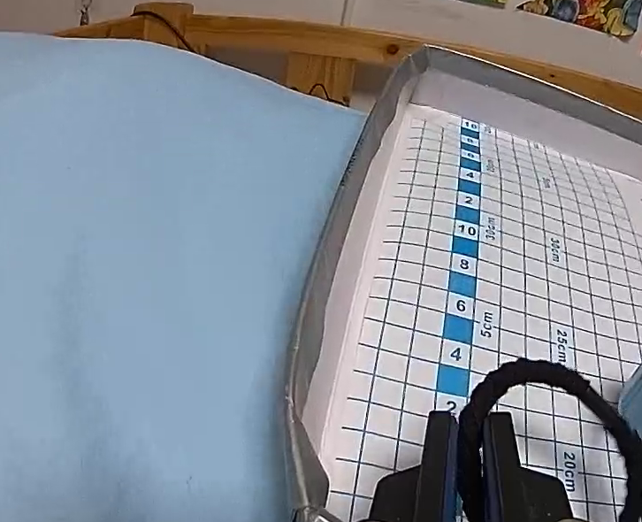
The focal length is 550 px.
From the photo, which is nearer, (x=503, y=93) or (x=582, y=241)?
(x=582, y=241)

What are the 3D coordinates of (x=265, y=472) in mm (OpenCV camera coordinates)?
(-15, 51, 126)

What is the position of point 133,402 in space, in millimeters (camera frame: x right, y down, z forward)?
(-47, 33, 126)

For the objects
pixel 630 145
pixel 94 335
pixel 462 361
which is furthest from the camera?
pixel 630 145

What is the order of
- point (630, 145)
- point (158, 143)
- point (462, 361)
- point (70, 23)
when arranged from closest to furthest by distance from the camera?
point (462, 361) < point (158, 143) < point (630, 145) < point (70, 23)

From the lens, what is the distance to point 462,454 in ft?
0.309

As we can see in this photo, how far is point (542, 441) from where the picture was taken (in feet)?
0.464

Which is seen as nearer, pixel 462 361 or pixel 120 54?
pixel 462 361

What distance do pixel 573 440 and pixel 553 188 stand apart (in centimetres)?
13.7

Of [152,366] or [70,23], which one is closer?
[152,366]

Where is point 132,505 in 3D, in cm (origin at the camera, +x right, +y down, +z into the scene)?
(-4.6, 5.3, 11.0)

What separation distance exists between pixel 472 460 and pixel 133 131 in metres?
0.153

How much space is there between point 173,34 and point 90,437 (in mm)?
912

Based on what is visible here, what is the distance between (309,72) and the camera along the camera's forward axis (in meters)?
0.932

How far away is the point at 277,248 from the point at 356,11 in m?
0.866

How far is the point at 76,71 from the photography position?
191 millimetres

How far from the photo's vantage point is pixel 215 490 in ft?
0.393

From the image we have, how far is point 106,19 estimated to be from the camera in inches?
38.62

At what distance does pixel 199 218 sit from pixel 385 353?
0.230 ft

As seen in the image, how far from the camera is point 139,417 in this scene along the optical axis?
124 millimetres

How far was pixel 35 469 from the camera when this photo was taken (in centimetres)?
10.6

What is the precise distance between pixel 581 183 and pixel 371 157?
12.4 cm

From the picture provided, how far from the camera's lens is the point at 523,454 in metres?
0.137
